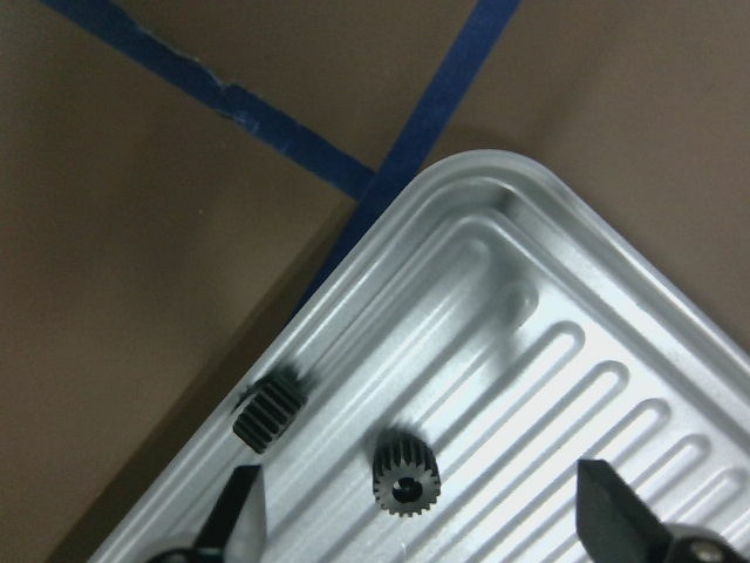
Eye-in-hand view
**Question:** how should u move the fingers to reach the whitish metal tray located at (490, 323) (side, height, depth)
Use metres. Tell me briefly.
**Answer:** It needs 0.023 metres right, 0.043 metres up and 0.014 metres forward.

**Question:** Give the distance from the end effector fingertips to the small black gear located at (404, 466). Use metres. Tell me briefly.
**Answer:** Looks like 0.009 metres.

